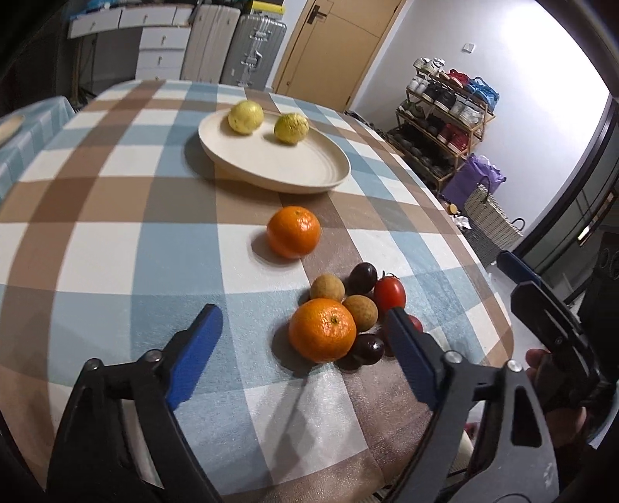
From the camera's point of view, is point <474, 345> or the shoe rack at <448, 105> farther away?
Answer:
The shoe rack at <448, 105>
Give me the depth of the lone orange at <293, 237>.
Answer:
6.8 in
Which is nearer in depth, the cream plate at <293, 170> or the woven basket at <491, 221>?
Answer:
The cream plate
